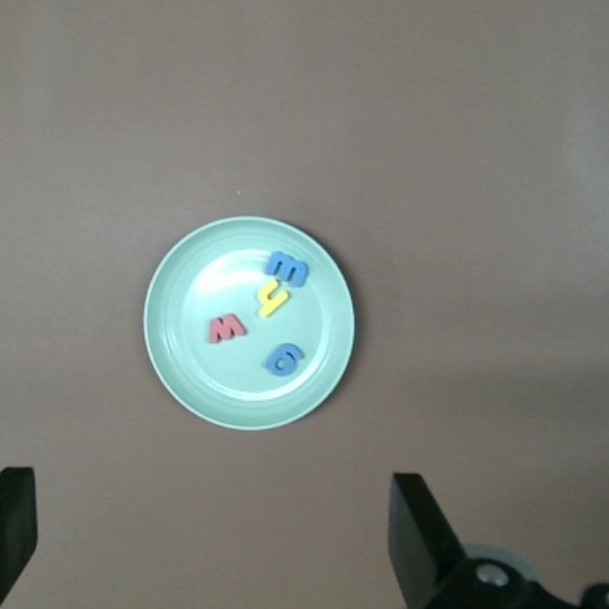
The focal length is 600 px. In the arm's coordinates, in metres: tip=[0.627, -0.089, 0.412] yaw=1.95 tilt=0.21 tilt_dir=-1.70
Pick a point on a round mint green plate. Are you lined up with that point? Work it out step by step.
Round mint green plate: at (177, 362)
Spot straight below the gripper: (321, 344)
Offset right in the image ≈ -0.139 m
Offset up in the image ≈ -0.017 m
Image right, in the arm's axes = (cos(yaw), sin(yaw)) = (cos(1.95), sin(1.95)) = (-0.370, 0.929)
Image up, in the arm's axes = (-sin(yaw), cos(yaw)) = (-0.929, -0.370)
Move = offset right × image right + offset up × image up = -0.139 × (-0.370, 0.929) + (-0.017) × (-0.929, -0.370) = (0.067, -0.123) m
Goal = tip + move = (0.627, -0.089) + (0.067, -0.123) = (0.694, -0.212) m
Length of the move = √(0.067² + (-0.123)²) = 0.140 m
Lined up (within 0.02 m)? 0.140 ≥ 0.02, so no
